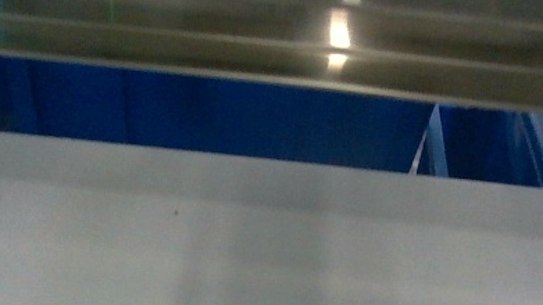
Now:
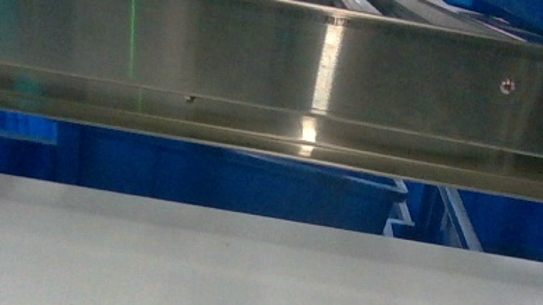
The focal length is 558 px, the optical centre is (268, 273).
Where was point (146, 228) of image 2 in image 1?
[60, 193]
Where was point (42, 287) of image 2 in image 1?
out of view
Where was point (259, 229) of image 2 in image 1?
[229, 181]
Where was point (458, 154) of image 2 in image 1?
out of view
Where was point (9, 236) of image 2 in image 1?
out of view
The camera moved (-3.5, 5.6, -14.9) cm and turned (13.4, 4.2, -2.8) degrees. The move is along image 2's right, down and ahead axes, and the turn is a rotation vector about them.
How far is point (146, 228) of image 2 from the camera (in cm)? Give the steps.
Match in image 1: (60, 193)
Lens distortion: small
Without the rotation = (60, 193) rotated by (-13.4, -4.2, 2.8) degrees = (15, 312)
Parallax in x = 15 − 146 = -131 px
Pixels from centre = 15 − 268 = -253 px
Depth = (focal length × move right − pixels from centre × move ahead) ÷ parallax = (558 × (-3.5) − (-253) × (-14.9)) ÷ (-131) = (-1953 − 3769.7) ÷ (-131) = -5722.7 ÷ (-131) = 43.7 cm
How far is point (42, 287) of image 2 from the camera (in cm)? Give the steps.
Match in image 1: out of view, so can't triangulate
Estimated depth ≈ 37.3 cm
